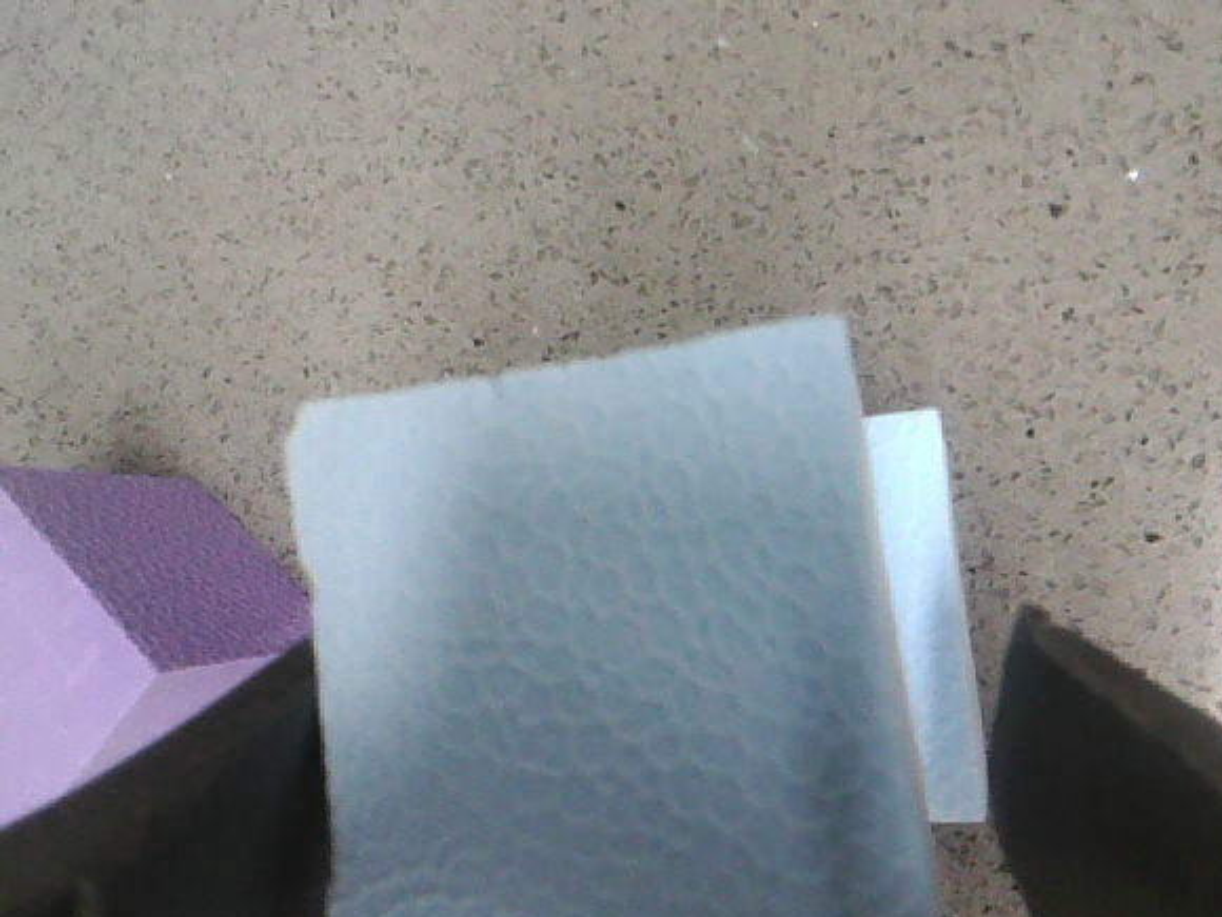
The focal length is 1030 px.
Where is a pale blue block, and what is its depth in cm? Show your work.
Position in the image: (620, 747)
Edge pixels: (321, 705), (894, 635)
Apparent span = sqrt((894 - 321)^2 + (705 - 635)^2) = 577 px
Real span: about 5.6 cm
Depth = focal length * real span / apparent span = 1030 * 5.6 / 577 = 10.0 cm
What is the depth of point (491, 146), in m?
0.247
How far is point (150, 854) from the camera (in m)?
0.072
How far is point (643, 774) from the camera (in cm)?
9.5
